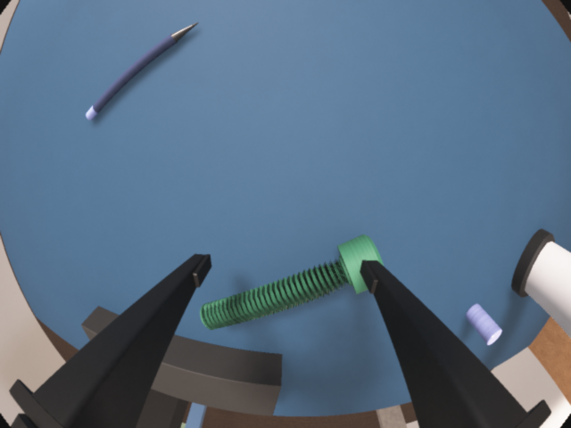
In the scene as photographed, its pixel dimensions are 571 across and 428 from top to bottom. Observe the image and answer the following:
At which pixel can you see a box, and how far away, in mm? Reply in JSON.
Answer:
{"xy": [211, 372], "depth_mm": 136}

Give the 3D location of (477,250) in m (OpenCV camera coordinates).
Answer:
(0.168, 0.032, 0.134)

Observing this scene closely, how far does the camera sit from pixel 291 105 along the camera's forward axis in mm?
106

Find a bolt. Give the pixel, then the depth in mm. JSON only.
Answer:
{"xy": [293, 287], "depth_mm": 118}

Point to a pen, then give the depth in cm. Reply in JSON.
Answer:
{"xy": [136, 69], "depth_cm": 9.1}

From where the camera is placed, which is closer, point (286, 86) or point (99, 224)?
point (286, 86)

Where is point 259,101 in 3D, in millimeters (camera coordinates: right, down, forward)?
(-14, -61, 105)

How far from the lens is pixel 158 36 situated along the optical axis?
8.8 cm

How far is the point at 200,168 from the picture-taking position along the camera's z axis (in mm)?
117

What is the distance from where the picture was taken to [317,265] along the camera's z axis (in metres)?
0.136

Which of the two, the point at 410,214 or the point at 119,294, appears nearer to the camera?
the point at 410,214

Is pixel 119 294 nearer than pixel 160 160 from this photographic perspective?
No

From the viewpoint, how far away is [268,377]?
0.461ft

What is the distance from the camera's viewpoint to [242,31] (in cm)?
9.1

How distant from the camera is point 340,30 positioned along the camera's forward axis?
0.296 ft

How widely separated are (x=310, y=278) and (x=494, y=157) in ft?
0.562

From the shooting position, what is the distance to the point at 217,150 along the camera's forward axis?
0.114m

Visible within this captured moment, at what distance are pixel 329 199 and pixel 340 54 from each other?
0.279 feet

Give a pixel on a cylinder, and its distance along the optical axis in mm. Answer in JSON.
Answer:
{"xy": [483, 324], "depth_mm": 131}

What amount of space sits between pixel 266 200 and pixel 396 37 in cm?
13.2

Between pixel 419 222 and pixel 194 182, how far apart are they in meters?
0.146
